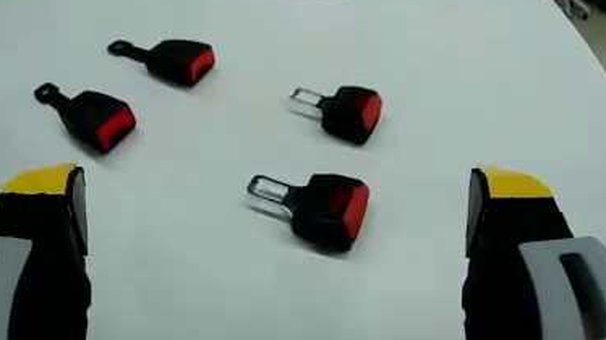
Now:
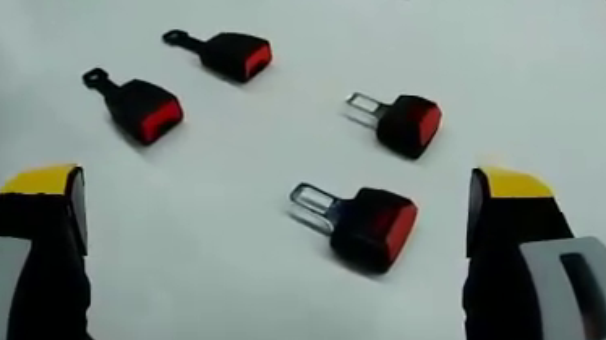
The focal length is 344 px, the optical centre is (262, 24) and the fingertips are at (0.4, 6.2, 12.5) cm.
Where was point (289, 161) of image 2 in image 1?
[241, 156]
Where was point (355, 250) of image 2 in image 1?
[316, 232]
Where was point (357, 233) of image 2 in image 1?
[316, 216]
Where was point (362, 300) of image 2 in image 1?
[327, 279]
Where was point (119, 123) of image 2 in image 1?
[74, 135]
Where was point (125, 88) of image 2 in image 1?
[76, 100]
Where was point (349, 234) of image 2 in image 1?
[309, 218]
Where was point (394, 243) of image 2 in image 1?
[352, 222]
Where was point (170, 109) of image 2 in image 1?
[123, 117]
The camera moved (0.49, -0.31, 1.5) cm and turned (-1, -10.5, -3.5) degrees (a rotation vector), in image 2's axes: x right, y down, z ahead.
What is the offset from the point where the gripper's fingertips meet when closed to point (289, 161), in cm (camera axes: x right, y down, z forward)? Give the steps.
Same point in image 1: (241, 156)
Lens distortion: small
Corrected for the turn = (241, 156) rotated by (1, 10.5, 3.5) degrees = (296, 150)
Shift in y = 150 - 161 = -11 px
Pixels from centre = 150 - 24 = 126 px
Depth = (focal length * move down - pixels from centre * move ahead) / shift = (344 * (-0.31) - 126 * 1.5) / (-11) = (-106.64 - 189) / (-11) = -295.64 / (-11) = 26.9 cm
Right of the camera: about 2.2 cm
Down from the camera: about 11.4 cm
Offset = (right, down, depth) - fingertips = (2.2, 11.4, 26.9) - (0.4, 6.2, 12.5) = (1.8, 5.2, 14.4) cm
Between the fingers? no
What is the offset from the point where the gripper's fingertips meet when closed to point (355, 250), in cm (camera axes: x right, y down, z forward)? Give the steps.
Same point in image 1: (316, 232)
Lens distortion: too large to triangulate
Depth by eye: about 17.6 cm
Right of the camera: about 5.9 cm
Down from the camera: about 14.2 cm
Offset = (right, down, depth) - fingertips = (5.9, 14.2, 17.6) - (0.4, 6.2, 12.5) = (5.5, 8.0, 5.1) cm
Between the fingers? no
